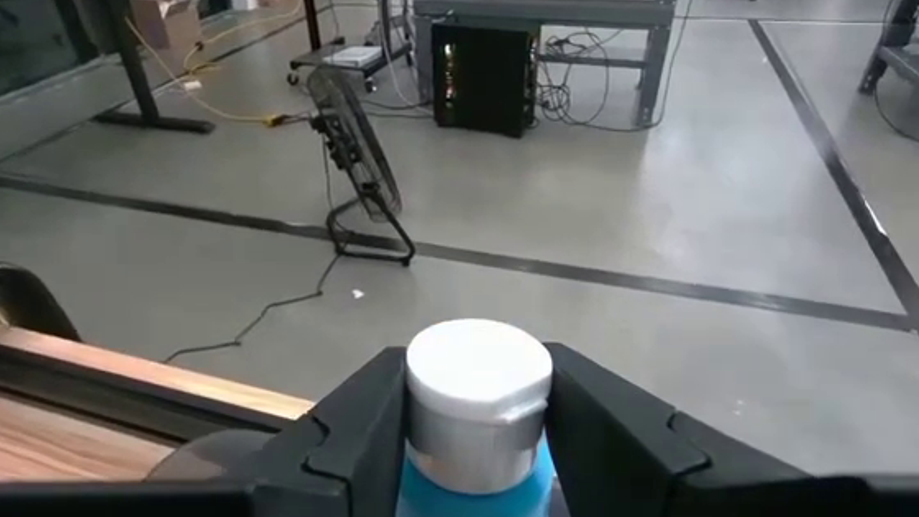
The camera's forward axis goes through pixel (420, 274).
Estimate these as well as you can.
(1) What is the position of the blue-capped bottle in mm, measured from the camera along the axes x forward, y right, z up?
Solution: (92, 8, -35)
